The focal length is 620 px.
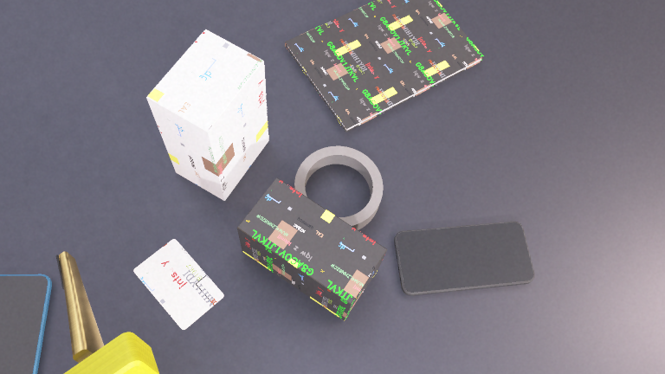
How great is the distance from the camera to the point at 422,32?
796 millimetres

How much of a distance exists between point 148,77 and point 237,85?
23.3 cm

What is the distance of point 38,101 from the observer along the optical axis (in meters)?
0.729

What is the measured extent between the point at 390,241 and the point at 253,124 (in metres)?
0.199

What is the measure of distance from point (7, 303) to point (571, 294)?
591 millimetres

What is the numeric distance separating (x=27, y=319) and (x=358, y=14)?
1.713 feet

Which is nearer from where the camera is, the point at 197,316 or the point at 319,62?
the point at 197,316

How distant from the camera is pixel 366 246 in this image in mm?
602

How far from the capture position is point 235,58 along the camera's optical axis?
57.9 centimetres

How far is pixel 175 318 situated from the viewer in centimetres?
63.9

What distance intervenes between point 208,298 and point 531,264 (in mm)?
352

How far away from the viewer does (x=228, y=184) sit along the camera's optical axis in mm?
675

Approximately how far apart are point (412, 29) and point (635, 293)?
0.417 meters

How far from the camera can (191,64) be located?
0.573m

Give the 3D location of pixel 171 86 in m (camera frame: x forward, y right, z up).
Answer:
(0.562, -0.146, 0.092)

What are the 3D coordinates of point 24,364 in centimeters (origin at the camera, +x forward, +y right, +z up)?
(60.5, -29.7, -17.1)

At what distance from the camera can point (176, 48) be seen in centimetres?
77.2

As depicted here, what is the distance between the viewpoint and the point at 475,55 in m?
0.787

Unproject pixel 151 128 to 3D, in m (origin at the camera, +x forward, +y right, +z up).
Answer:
(0.725, -0.211, 0.068)
